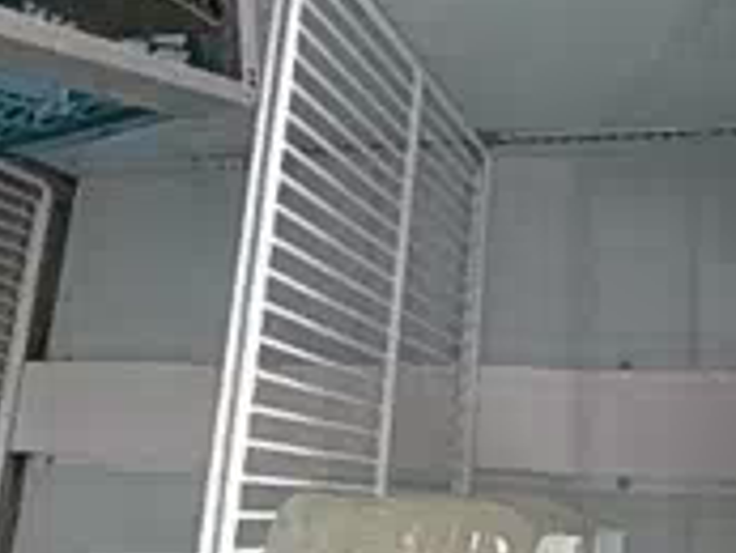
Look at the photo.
- The point at (584, 384) to the point at (23, 57), how far? Measure in centimeters. No need to be exact.
- The distance separating the point at (584, 384) and the point at (23, 57) is roughly 49 centimetres.
- So which is further, the point at (23, 57) or the point at (227, 265)?
- Of the point at (23, 57) and the point at (227, 265), the one farther from the camera is the point at (227, 265).
- distance from the point at (99, 350) to the point at (74, 108)? Measure in centimeters. No need to be exact.
- Measured point to point, the point at (99, 350) and the point at (74, 108) are 54 centimetres apart.
- What distance is the point at (99, 350) from the camera at? Measure in centimeters. No need to be exact.
- The point at (99, 350) appears at a camera distance of 95 centimetres.
- Tell me the distance from the viewpoint to the point at (414, 550). Measure in centimeters. No need to be exact.
- As far as I can tell, the point at (414, 550) is 45 centimetres from the camera.
- Let me know the depth of the point at (48, 533). Measure in centimeters. No need to be exact.
- The range from the camera to the point at (48, 533) is 92 centimetres.
- Work out how far the point at (584, 384) is from the camera's viewpoint. Measure in centimeters. No need to be exact.
- The estimated depth of the point at (584, 384) from the camera is 72 centimetres.
